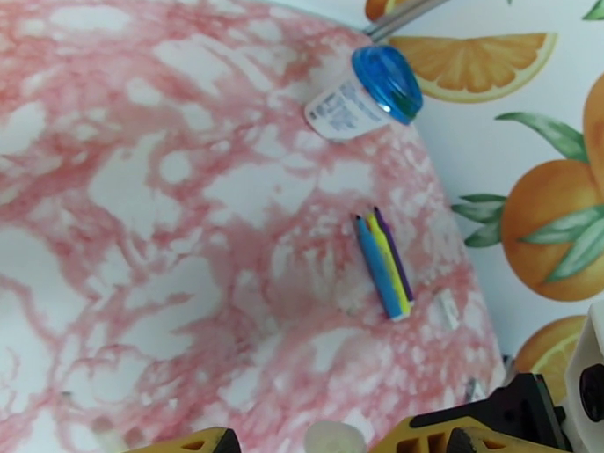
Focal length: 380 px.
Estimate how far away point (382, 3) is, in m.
0.553
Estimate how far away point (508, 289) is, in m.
0.681
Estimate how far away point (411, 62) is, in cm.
64.4
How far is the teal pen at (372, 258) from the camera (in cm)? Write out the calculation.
Physical span ≈ 12.1 cm
Opposite edges: (356, 215), (397, 319)
Span in the image = √((397 - 356)² + (319 - 215)²) = 112 px
Depth = focal length × physical span / span in the image = 380 × 12.1 / 112 = 41.1 cm
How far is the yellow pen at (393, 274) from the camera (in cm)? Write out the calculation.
Physical span ≈ 11.9 cm
Opposite edges: (370, 213), (408, 313)
Span in the image = √((408 - 370)² + (313 - 213)²) = 107 px
Depth = focal length × physical span / span in the image = 380 × 11.9 / 107 = 42.3 cm
